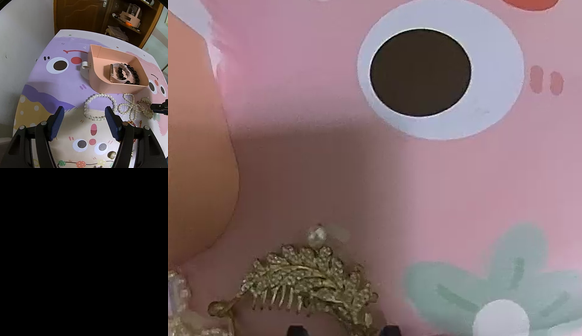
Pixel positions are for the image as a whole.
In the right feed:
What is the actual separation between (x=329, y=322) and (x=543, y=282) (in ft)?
0.267

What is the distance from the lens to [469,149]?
134 mm

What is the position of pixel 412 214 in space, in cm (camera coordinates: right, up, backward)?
(1.4, -1.7, -13.3)

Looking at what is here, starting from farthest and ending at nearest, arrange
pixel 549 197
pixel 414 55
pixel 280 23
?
1. pixel 280 23
2. pixel 414 55
3. pixel 549 197

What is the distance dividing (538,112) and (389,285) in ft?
0.285

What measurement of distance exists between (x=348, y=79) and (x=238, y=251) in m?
0.086

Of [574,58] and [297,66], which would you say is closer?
[574,58]

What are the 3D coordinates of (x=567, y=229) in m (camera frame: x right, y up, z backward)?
(0.069, -0.019, -0.119)

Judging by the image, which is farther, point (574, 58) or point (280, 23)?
point (280, 23)

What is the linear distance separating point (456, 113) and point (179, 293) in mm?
146

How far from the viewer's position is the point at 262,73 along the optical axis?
164mm

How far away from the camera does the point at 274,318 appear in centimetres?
13.5

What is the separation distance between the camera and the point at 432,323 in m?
0.122

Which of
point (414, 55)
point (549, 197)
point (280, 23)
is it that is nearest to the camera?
point (549, 197)

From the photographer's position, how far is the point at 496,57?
0.140 metres

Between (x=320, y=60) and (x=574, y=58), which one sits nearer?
(x=574, y=58)

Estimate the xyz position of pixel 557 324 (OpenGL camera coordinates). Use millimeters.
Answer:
(67, -52, -111)

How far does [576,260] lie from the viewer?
115 millimetres

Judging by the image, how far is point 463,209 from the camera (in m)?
0.129

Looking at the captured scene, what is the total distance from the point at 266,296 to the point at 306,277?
2.1 centimetres

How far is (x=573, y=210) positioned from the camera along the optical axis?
12.0 cm

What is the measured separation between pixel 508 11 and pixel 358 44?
0.067 m

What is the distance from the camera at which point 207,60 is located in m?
0.172
